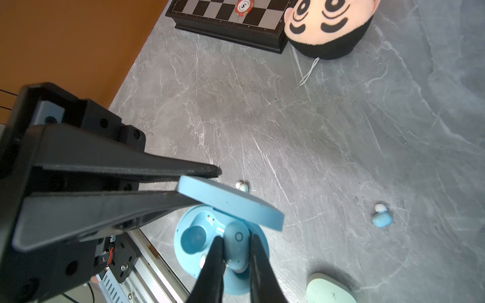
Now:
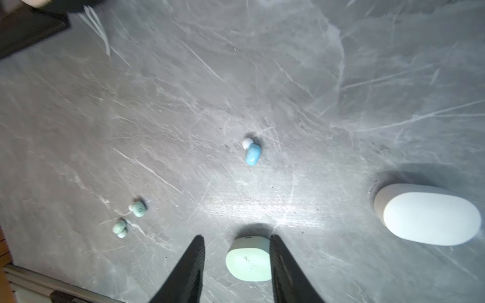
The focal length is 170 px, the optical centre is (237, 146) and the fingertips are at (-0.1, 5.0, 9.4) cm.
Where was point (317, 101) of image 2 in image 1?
[460, 219]
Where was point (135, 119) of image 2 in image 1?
[287, 131]
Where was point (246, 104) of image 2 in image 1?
[393, 181]
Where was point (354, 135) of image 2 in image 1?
[481, 263]
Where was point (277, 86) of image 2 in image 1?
[429, 187]
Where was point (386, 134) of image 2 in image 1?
out of view
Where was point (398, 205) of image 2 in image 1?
out of view
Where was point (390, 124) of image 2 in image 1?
out of view
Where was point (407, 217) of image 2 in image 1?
out of view
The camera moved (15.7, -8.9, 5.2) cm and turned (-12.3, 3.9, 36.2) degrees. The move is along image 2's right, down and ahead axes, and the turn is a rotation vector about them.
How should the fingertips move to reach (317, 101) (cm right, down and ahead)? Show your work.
Same point in image 1: (460, 219)
Lens distortion: small
With the camera's turn undone = (460, 219) rotated by (12.3, -3.9, -36.2) degrees = (424, 48)
Shift in x = 424 - 317 = 107 px
Pixels from centre = 424 - 237 = 187 px
Depth = (focal length · move right - pixels from centre · move ahead) / shift = (170 · 15.7 - 187 · 5.2) / 107 = (2669 - 972.4) / 107 = 1696.6 / 107 = 15.9 cm
Right of the camera ≈ 7.6 cm
Down from the camera ≈ -3.9 cm
From the fingertips = (right, down, depth) - fingertips = (7.6, -3.9, 15.9) - (-0.1, 5.0, 9.4) = (7.7, -8.9, 6.5) cm
Between the fingers? no
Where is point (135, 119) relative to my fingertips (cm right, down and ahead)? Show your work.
Same point in image 1: (287, 131)
Lens distortion: small
With the camera's turn undone = (287, 131) rotated by (12.3, -3.9, -36.2) degrees = (247, 71)
Shift in x = 247 - 135 = 112 px
Pixels from centre = 247 - 237 = 10 px
Depth = (focal length · move right - pixels from centre · move ahead) / shift = (170 · 15.7 - 10 · 5.2) / 112 = (2669 - 52) / 112 = 2617 / 112 = 23.4 cm
Right of the camera ≈ -14.0 cm
Down from the camera ≈ -3.5 cm
From the fingertips = (right, down, depth) - fingertips = (-14.0, -3.5, 23.4) - (-0.1, 5.0, 9.4) = (-13.9, -8.5, 14.0) cm
Between the fingers? no
